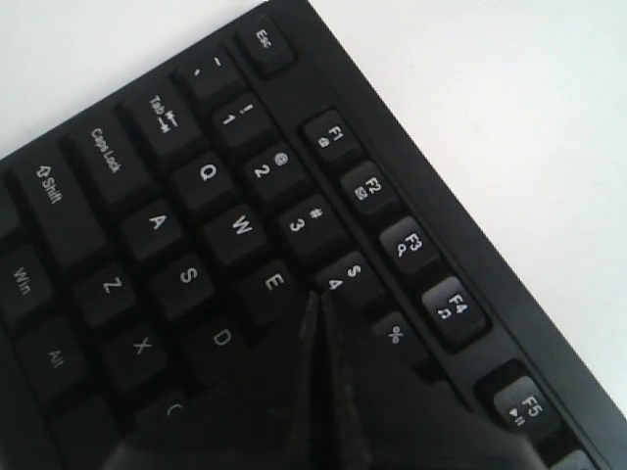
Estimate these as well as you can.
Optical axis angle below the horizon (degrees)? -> Roughly 77 deg.
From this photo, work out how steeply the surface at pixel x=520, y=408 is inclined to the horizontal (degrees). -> Roughly 1 deg.
